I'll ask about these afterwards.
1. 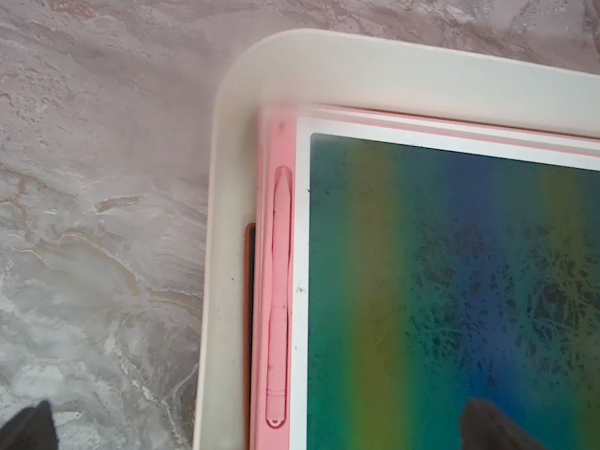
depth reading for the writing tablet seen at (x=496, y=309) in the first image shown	27.6cm
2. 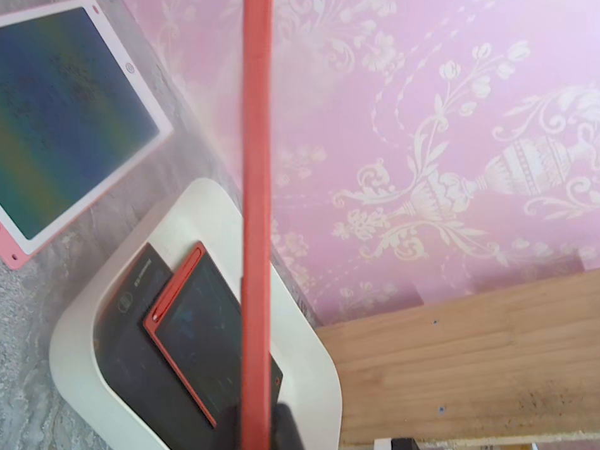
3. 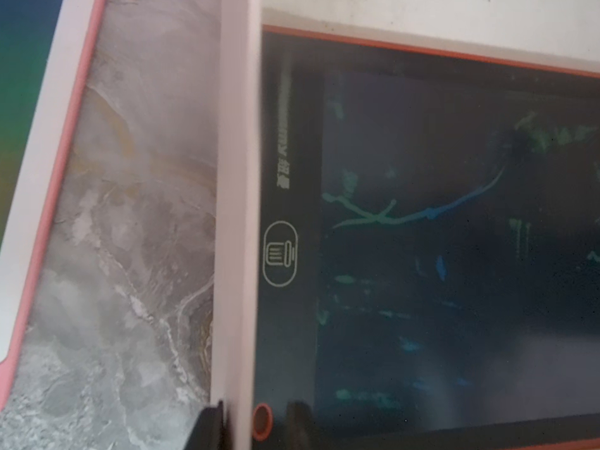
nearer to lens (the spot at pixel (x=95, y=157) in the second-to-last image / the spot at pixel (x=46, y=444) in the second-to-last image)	the spot at pixel (x=46, y=444) in the second-to-last image
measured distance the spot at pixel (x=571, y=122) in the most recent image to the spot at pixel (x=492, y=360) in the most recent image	9.5cm
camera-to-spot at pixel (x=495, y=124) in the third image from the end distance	30.1cm
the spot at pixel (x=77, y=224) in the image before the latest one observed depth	40.0cm
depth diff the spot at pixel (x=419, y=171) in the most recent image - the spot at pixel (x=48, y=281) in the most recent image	2.8cm
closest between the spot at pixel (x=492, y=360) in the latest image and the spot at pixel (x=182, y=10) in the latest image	the spot at pixel (x=182, y=10) in the latest image
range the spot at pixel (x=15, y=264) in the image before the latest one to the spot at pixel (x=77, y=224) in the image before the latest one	7.6cm
